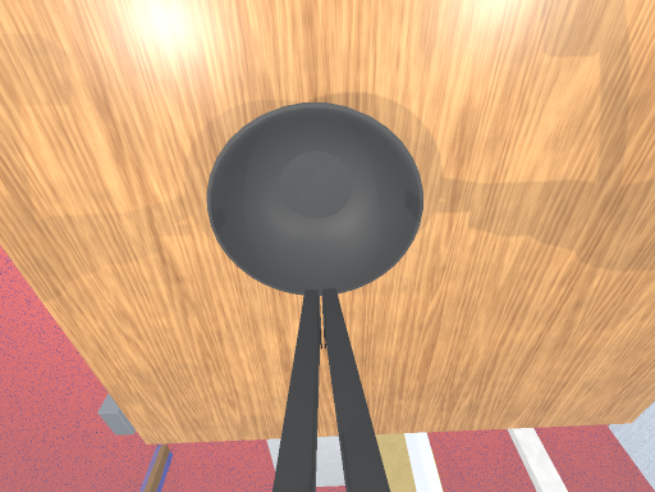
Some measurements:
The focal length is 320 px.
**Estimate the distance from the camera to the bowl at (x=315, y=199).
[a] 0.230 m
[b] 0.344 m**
[b]

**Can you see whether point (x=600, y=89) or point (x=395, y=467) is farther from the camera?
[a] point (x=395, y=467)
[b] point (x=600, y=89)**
[a]

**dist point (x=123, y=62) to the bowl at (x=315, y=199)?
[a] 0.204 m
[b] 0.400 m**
[a]

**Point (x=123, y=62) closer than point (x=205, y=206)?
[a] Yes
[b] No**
[a]

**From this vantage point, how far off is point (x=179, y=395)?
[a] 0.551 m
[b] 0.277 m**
[a]

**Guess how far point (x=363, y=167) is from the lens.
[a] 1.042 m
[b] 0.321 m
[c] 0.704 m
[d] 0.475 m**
[b]

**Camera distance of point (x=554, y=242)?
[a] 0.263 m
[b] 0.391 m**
[b]

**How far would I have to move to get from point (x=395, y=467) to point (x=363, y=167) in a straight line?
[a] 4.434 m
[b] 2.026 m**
[b]

